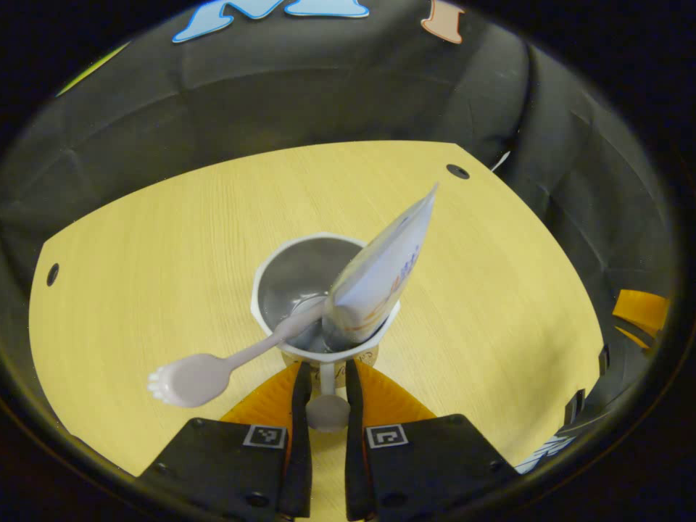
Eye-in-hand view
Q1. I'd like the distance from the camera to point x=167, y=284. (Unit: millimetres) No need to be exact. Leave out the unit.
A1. 229

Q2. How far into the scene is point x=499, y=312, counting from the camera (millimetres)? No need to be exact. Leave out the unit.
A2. 270

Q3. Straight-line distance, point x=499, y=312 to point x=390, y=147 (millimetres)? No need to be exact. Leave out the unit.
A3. 452

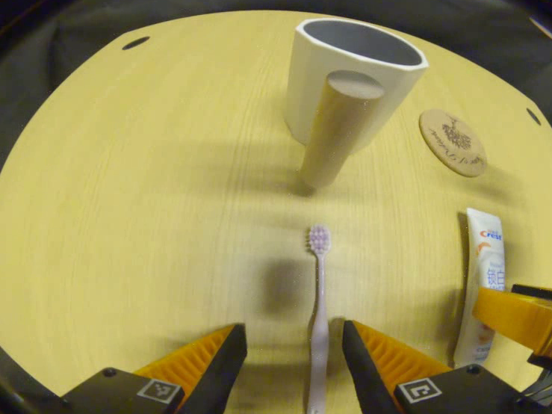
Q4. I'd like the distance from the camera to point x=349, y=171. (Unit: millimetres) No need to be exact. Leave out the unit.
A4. 141

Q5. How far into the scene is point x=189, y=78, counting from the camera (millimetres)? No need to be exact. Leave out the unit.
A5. 176

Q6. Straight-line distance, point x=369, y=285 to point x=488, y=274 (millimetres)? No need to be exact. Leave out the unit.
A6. 83

